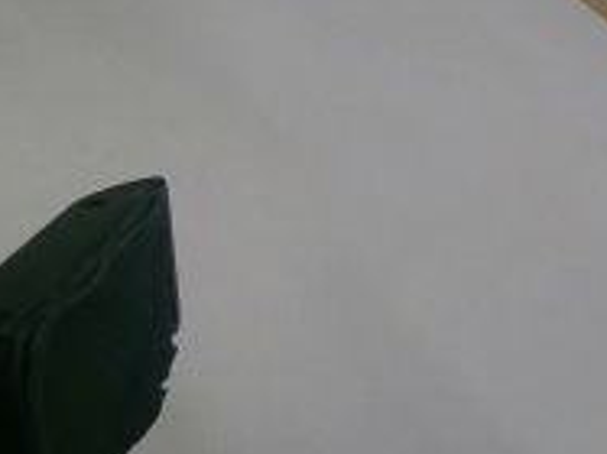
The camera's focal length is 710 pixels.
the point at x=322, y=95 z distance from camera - 10.7 inches.
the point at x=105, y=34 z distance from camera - 10.0 inches.
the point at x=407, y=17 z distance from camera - 13.2 inches.
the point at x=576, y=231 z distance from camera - 10.6 inches.
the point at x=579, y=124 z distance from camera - 12.8 inches.
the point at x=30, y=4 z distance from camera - 9.9 inches.
